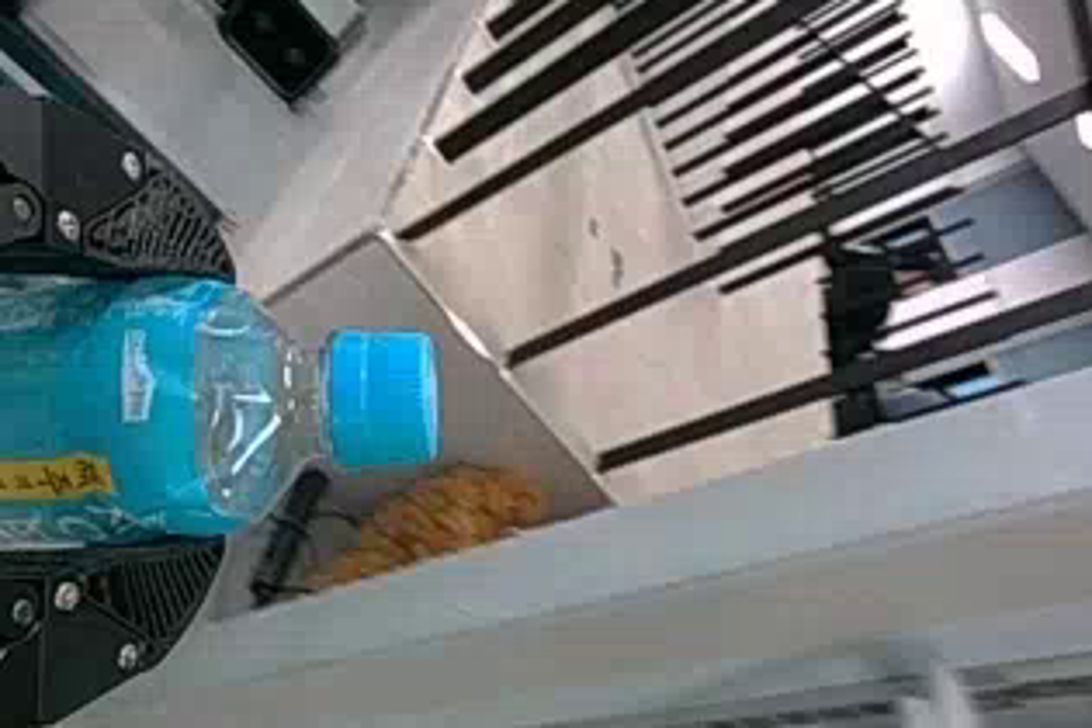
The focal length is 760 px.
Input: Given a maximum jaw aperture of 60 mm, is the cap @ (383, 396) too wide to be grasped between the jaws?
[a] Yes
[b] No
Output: [b] No
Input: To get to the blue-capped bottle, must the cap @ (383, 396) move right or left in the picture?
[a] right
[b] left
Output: [b] left
